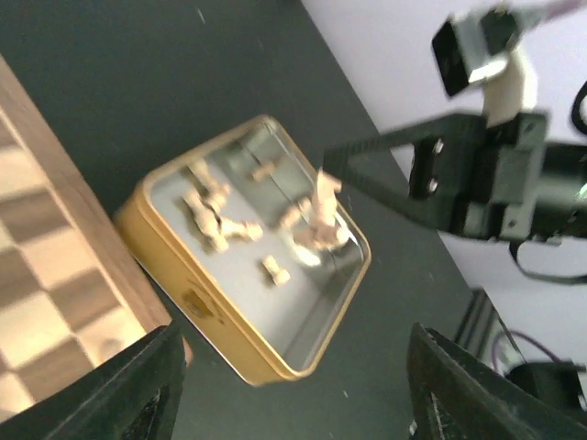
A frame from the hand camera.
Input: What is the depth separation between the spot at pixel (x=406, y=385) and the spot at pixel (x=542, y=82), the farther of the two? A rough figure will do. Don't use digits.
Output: One hundred thirty-nine millimetres
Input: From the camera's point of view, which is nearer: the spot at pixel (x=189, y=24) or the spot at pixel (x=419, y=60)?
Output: The spot at pixel (x=189, y=24)
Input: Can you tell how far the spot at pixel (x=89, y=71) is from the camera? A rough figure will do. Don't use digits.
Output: Three hundred eight millimetres
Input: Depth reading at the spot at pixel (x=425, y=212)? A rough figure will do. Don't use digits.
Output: One hundred ninety-six millimetres
